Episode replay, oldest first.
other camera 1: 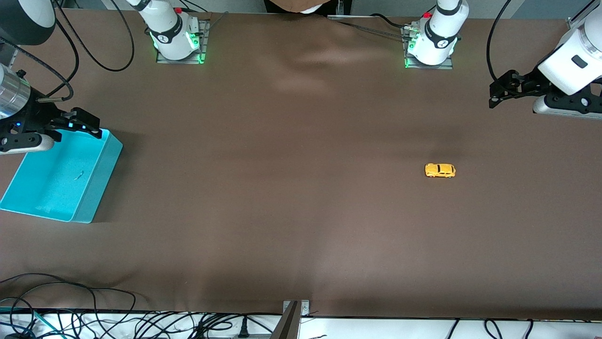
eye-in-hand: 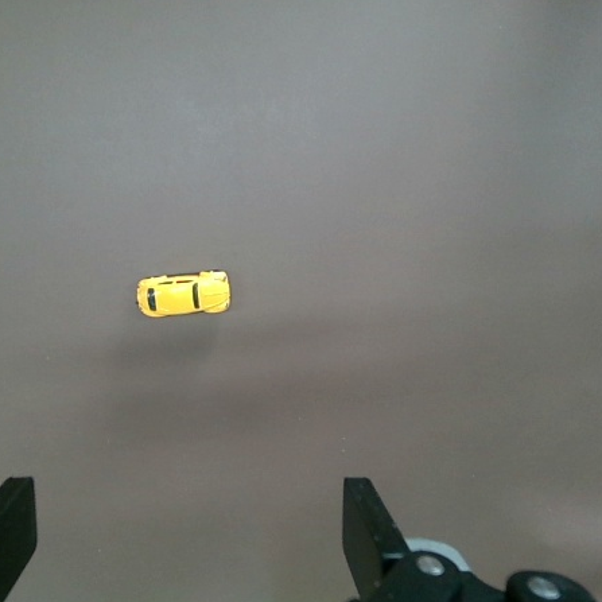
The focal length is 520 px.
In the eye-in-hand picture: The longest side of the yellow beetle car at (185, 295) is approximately 107 millimeters.
